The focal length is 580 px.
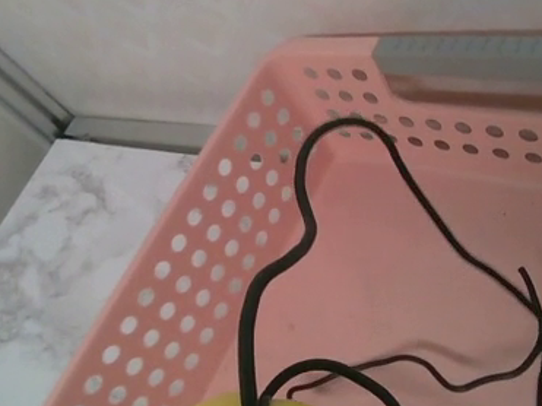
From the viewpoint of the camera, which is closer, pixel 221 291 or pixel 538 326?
pixel 538 326

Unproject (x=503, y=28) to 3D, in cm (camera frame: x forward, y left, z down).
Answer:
(23.9, -9.5, -7.2)

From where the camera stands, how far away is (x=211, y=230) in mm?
290

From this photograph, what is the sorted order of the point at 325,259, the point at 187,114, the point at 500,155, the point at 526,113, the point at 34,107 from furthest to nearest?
the point at 34,107, the point at 187,114, the point at 325,259, the point at 500,155, the point at 526,113

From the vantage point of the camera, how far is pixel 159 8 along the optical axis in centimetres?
33.8

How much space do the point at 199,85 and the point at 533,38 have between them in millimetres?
238

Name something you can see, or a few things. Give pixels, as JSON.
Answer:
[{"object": "black cable", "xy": [269, 276]}]

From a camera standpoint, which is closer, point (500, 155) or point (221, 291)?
point (500, 155)

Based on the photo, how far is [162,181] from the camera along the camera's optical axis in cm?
42.2

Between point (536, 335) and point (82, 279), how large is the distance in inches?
11.66

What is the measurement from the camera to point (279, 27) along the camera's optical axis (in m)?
0.304

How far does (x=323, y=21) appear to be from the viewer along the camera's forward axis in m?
0.285

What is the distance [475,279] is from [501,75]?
9.1 centimetres

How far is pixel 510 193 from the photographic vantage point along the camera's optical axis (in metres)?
0.274

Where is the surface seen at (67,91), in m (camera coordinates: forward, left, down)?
(0.526, 0.187, -0.103)

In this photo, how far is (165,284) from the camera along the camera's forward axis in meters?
0.273

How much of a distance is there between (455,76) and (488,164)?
53mm

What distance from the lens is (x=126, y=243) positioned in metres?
0.403
